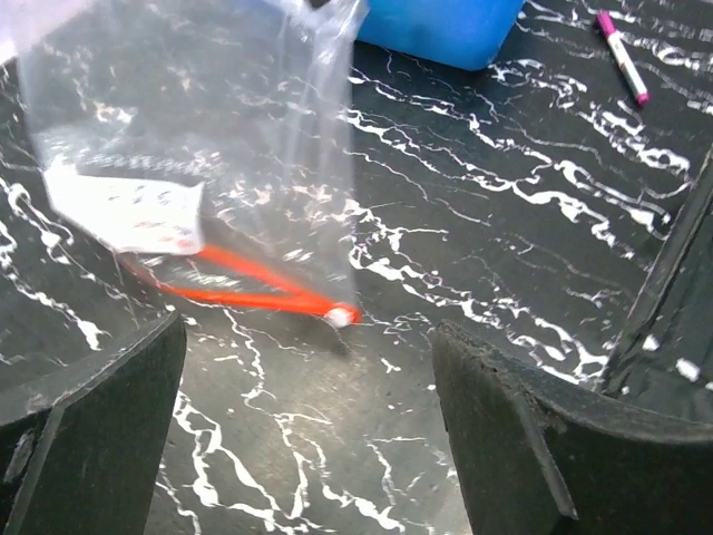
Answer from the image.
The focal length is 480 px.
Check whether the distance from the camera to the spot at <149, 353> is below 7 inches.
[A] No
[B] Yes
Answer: B
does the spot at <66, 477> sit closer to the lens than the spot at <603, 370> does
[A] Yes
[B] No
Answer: A
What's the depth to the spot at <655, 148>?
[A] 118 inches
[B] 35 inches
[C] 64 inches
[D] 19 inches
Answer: D
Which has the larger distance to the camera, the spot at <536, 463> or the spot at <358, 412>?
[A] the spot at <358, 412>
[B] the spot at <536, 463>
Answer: A
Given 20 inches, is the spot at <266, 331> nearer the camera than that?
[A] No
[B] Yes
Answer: B
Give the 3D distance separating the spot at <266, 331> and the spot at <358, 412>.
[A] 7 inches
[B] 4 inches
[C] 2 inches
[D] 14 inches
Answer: B
